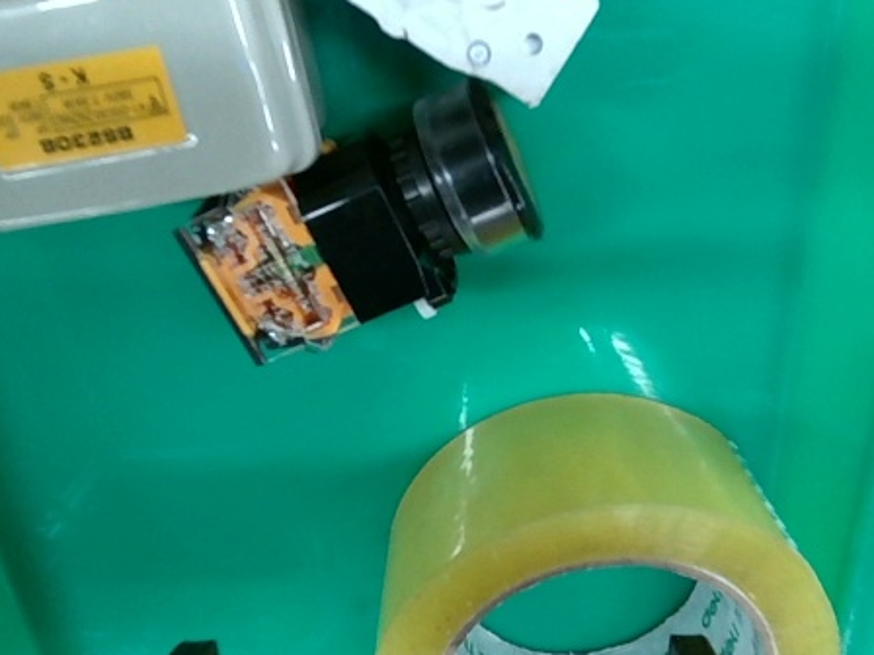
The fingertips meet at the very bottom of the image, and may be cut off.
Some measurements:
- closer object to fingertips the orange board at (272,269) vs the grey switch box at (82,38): orange board
